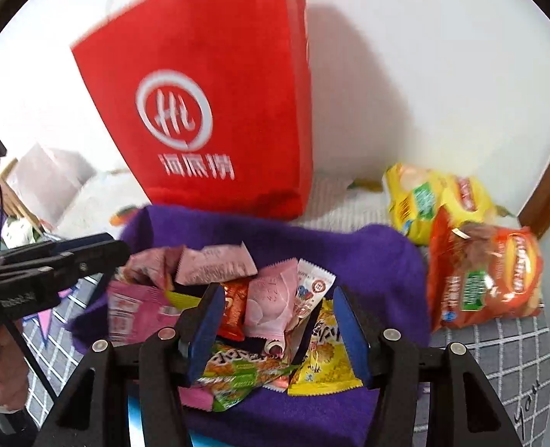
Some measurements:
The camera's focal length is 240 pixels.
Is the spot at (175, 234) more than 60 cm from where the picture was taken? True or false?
False.
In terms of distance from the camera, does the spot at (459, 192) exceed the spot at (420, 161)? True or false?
False.
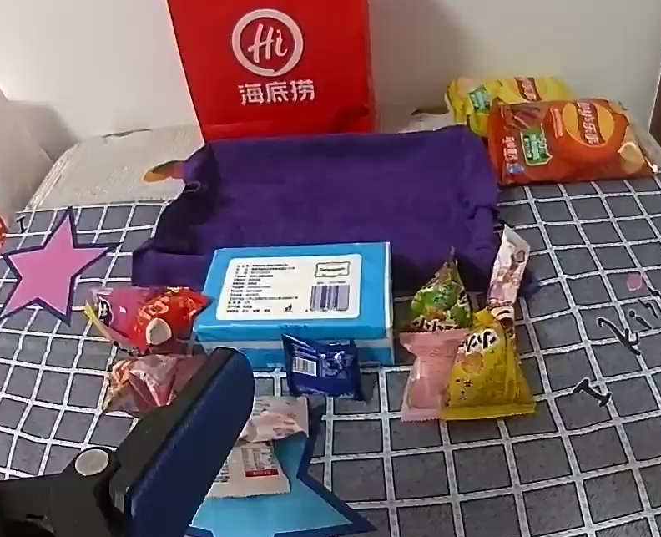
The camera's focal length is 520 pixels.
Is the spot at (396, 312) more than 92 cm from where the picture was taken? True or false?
False.
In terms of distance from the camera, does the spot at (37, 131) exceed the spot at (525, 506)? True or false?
True.
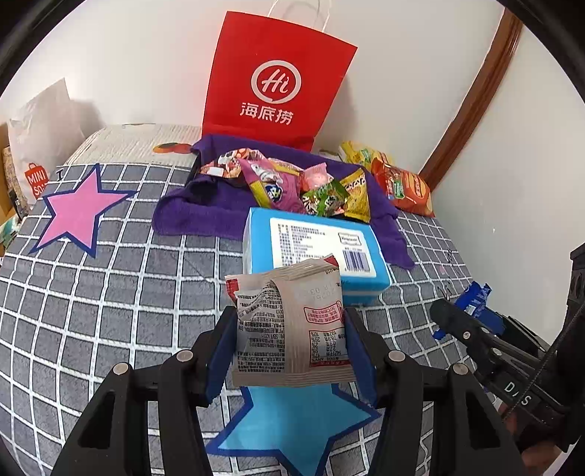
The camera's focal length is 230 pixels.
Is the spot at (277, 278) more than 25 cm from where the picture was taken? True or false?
False.
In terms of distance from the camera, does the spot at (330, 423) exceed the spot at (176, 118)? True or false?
False.
